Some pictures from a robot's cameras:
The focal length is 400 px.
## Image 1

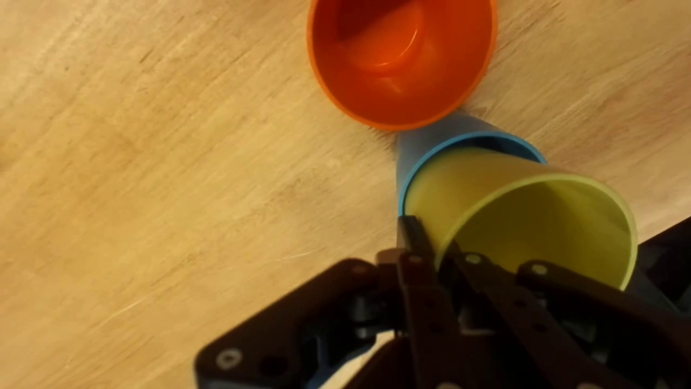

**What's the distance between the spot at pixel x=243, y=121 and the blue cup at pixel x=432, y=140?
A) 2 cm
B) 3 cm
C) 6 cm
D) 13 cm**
D)

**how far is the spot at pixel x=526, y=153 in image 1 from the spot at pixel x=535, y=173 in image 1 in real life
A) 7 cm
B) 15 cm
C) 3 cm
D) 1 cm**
A)

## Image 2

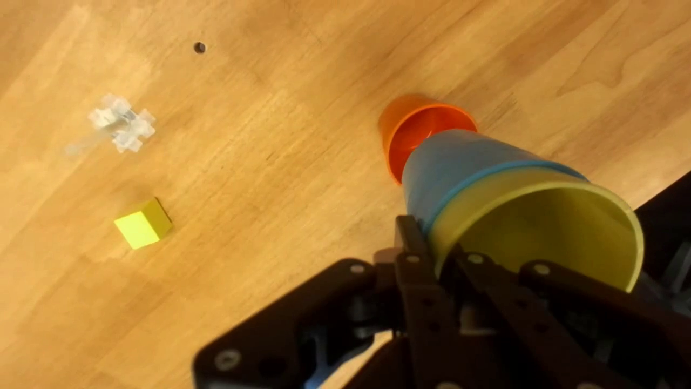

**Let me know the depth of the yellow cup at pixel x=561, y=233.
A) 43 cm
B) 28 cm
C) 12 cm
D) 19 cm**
D)

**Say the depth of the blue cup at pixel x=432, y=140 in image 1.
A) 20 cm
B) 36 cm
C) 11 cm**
A)

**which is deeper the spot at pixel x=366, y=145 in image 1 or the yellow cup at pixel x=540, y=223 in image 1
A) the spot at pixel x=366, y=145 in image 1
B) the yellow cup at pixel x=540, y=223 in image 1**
A)

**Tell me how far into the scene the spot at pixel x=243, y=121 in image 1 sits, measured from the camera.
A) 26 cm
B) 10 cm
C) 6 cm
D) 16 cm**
A)

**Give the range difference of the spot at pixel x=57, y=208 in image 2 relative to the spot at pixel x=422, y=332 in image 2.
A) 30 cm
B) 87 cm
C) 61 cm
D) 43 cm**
A)

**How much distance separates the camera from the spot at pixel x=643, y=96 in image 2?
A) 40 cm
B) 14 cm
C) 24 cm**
A)

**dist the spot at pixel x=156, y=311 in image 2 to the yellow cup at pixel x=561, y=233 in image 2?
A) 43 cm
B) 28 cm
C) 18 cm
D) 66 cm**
A)

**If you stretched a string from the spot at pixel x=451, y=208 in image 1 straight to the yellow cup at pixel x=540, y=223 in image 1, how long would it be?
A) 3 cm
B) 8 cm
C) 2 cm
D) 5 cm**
B)

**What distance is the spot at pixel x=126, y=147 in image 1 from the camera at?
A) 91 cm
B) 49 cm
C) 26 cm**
C)

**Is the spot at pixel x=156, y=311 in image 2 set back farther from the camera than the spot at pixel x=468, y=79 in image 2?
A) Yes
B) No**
A)

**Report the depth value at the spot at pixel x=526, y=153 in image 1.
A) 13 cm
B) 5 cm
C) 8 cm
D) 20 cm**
D)

